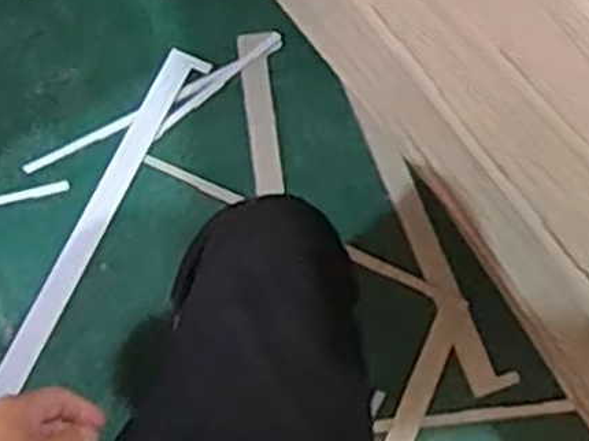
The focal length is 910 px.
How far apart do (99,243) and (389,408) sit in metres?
0.386

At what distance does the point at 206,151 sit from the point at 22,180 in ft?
0.745

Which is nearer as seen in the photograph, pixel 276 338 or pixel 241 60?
pixel 276 338

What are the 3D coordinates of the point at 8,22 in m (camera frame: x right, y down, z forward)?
(-0.373, -0.258, 1.158)

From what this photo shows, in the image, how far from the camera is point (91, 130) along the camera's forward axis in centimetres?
110.8

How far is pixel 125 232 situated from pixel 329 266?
519 mm

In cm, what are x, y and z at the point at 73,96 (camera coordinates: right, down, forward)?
(-28.1, -15.7, 113.8)

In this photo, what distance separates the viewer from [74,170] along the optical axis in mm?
1097

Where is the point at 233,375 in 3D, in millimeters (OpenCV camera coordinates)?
(-41, 103, 613)

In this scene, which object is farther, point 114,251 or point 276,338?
point 114,251

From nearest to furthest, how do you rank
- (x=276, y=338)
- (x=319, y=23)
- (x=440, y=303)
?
(x=276, y=338) < (x=319, y=23) < (x=440, y=303)

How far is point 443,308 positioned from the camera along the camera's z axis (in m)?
1.078

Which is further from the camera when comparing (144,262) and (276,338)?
(144,262)

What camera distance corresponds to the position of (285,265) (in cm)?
61.6

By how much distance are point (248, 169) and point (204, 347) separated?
0.530 m

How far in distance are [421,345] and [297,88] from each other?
0.348m

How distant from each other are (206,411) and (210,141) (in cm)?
55.5

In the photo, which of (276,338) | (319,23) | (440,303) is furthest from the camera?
(440,303)

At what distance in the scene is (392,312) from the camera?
106.8cm

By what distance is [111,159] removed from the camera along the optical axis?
1096 millimetres

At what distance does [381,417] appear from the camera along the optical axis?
1053 mm

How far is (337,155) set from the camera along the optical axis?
1.130m

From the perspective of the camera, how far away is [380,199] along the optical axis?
1111 millimetres
